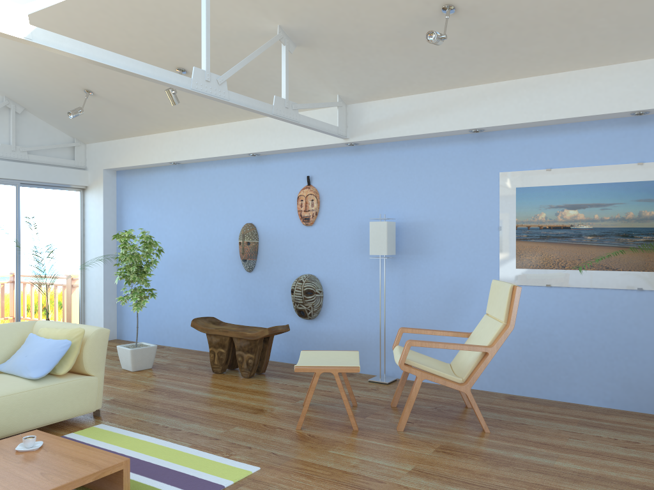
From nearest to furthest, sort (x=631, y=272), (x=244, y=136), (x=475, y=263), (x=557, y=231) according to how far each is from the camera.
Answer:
(x=631, y=272), (x=557, y=231), (x=475, y=263), (x=244, y=136)

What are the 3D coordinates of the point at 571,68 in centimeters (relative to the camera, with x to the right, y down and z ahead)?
(183, -132, 423)

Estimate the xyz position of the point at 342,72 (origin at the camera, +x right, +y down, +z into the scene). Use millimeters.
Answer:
(133, -1473, 4830)

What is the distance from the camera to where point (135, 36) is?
493 cm

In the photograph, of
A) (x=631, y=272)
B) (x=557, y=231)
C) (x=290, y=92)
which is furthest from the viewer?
(x=290, y=92)

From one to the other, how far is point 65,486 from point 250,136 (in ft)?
13.5

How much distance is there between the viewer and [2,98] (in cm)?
656

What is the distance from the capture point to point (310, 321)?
5.77 metres

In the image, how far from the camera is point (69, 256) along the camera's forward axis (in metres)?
7.30

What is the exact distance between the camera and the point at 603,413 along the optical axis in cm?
418

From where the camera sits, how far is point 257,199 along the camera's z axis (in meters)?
6.13

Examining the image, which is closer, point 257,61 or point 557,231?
point 557,231

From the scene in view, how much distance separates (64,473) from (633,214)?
13.3ft

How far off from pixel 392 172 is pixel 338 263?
1.04 m

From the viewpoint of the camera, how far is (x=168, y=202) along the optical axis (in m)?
6.87

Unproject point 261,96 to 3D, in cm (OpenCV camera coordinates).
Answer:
(-63, -143, 544)

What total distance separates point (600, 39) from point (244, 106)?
2.51m

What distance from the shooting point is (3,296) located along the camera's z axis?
21.5ft

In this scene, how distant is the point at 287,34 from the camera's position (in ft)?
14.8

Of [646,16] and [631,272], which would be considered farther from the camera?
[631,272]

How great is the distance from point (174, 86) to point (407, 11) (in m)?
1.73

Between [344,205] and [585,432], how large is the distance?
2.87 metres

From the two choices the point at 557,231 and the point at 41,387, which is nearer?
the point at 41,387
